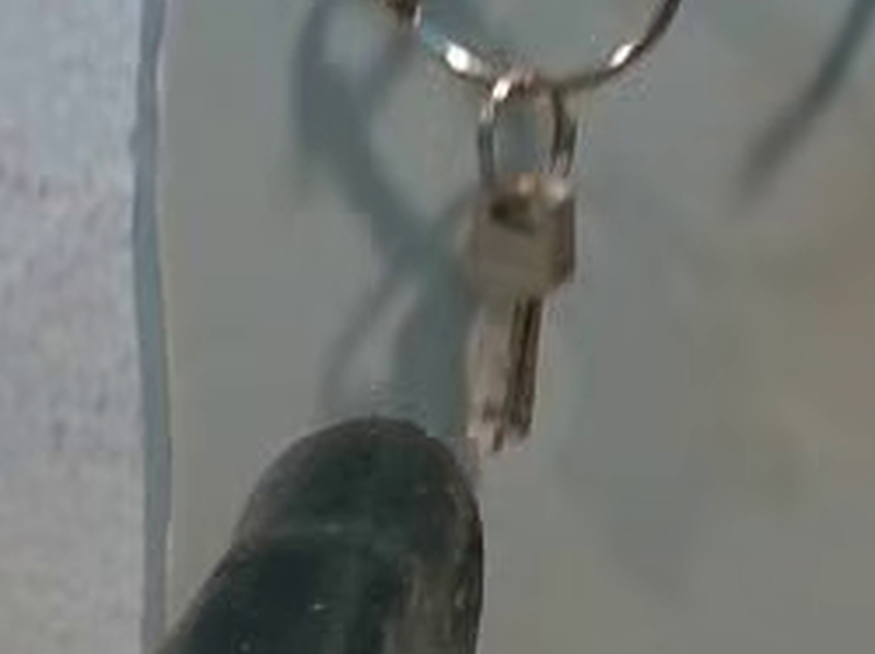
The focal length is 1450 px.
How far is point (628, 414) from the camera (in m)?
0.21
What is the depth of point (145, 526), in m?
0.21
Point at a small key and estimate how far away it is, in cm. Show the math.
Position in the image: (530, 222)
Edge pixels: (523, 180), (523, 438)
Size in the image = 438 - 180 = 258 px
Real size ~ 3.8 cm
Depth = focal length * real size / size in the image = 1450 * 3.8 / 258 = 21.4 cm
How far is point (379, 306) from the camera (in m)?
0.20
